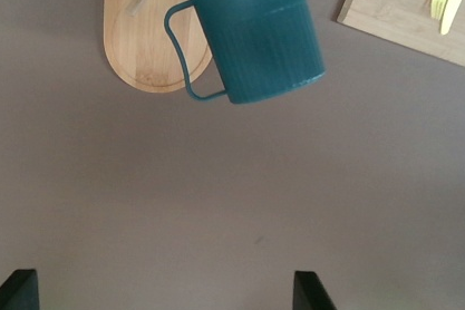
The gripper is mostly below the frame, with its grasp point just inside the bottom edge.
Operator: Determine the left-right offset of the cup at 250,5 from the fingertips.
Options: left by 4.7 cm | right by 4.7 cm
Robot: right by 4.7 cm
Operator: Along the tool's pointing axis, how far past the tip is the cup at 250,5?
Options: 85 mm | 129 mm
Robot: 129 mm
